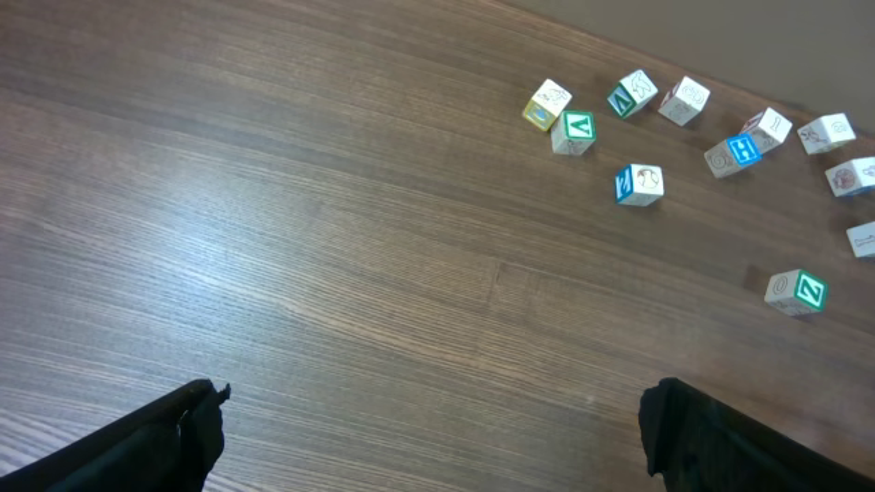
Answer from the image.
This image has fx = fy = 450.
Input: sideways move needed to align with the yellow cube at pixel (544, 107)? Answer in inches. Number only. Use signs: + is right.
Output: 4.0
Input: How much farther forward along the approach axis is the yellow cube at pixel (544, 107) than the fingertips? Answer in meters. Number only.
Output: 0.366
